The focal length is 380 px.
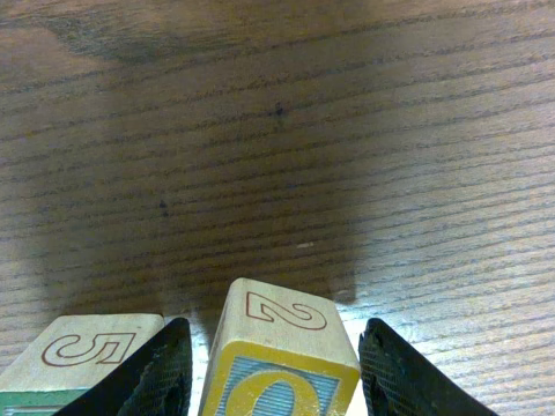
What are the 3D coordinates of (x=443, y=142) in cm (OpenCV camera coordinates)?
(4.3, -1.7, 9.8)

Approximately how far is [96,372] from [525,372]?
123 millimetres

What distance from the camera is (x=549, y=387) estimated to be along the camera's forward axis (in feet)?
0.39

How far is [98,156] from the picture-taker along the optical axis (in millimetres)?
92

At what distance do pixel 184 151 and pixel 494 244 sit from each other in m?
0.09

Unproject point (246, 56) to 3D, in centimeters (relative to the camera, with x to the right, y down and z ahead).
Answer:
(-0.7, -3.6, 8.9)

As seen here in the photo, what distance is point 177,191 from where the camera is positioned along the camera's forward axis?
3.77 inches

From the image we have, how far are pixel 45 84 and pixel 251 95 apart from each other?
0.05m

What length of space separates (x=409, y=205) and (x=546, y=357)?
6.8cm

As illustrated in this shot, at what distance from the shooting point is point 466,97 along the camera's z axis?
95 millimetres

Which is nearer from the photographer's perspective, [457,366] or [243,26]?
[243,26]

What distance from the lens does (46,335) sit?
0.09m

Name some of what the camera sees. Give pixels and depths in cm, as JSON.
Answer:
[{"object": "desk", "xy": [364, 138], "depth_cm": 9.6}]

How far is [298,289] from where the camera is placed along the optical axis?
4.11 inches

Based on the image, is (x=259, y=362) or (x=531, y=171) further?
(x=531, y=171)

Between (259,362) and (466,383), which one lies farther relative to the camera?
(466,383)

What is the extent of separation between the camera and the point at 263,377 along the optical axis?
0.257 feet

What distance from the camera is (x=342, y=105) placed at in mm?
94
